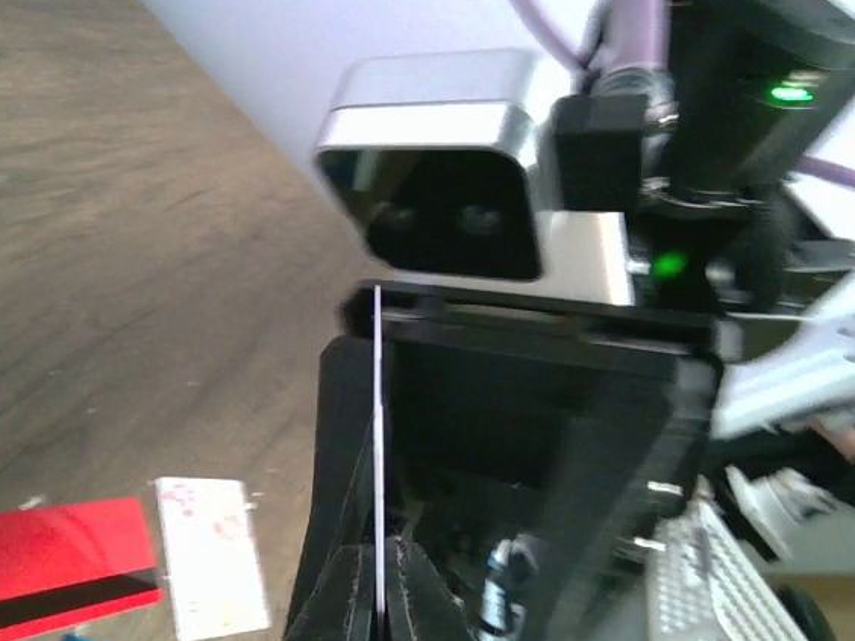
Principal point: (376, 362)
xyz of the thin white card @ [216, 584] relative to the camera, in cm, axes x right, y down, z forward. (-8.4, 11.6, 31.1)
